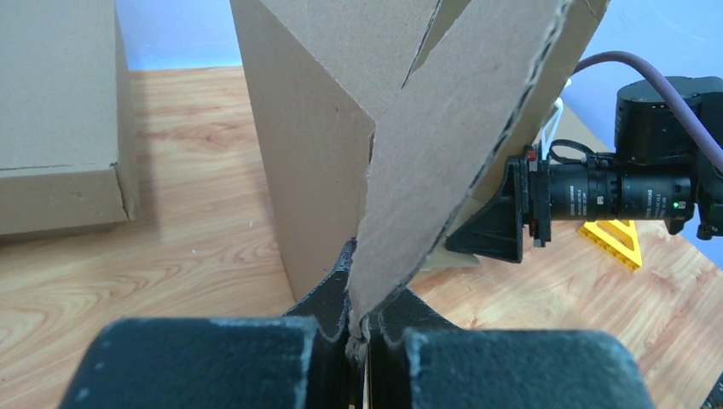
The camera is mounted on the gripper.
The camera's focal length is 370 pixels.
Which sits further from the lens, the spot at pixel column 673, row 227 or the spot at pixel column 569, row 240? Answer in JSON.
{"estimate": "spot at pixel column 569, row 240"}

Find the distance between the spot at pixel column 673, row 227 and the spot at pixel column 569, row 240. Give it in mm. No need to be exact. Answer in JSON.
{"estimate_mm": 224}

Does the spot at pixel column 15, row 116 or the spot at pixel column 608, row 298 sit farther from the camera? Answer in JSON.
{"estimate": "spot at pixel column 608, row 298"}

